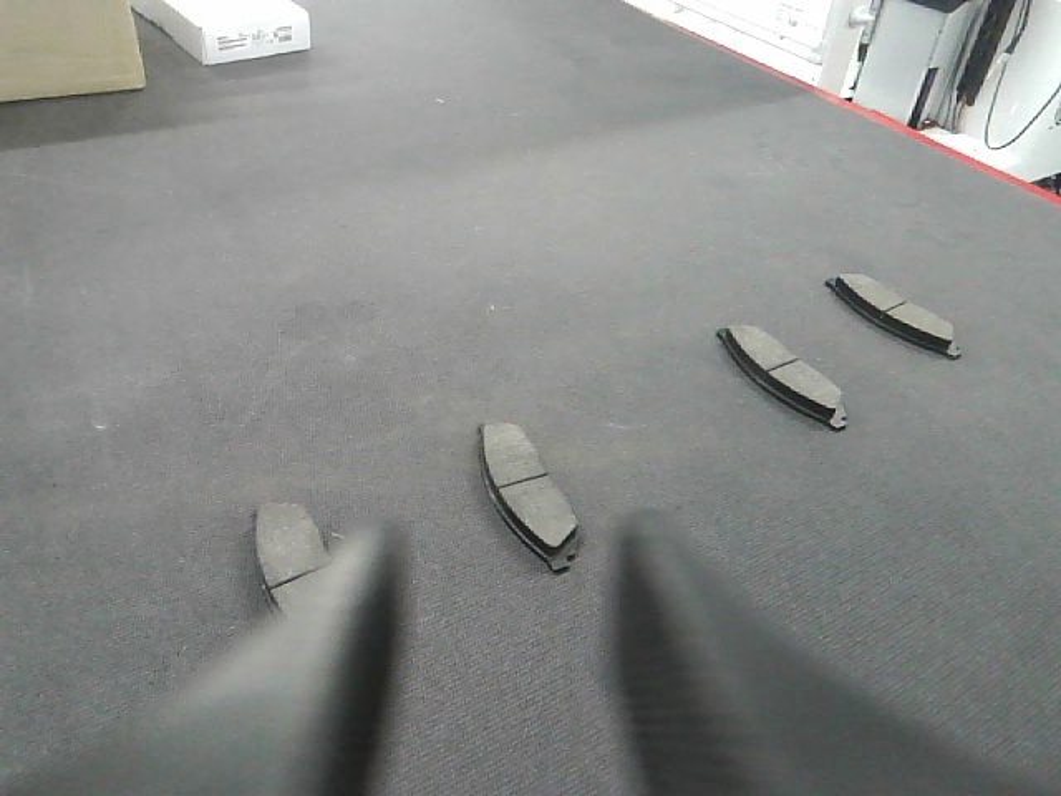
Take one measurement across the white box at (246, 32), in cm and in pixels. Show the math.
Real span ≈ 17.4 cm
Edges: (166, 32), (309, 32)
Span in pixels = 309 − 166 = 143 px
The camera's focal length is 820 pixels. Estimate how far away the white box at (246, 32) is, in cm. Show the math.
Depth = focal length × real span / span in pixels = 820 × 17.4 / 143 = 99.8 cm
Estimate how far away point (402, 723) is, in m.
0.367
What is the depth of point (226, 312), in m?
0.595
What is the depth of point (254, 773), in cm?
6.5
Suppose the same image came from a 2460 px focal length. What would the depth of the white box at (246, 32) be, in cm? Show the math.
Depth = focal length × real span / span in pixels = 2460 × 17.4 / 143 = 299.3 cm
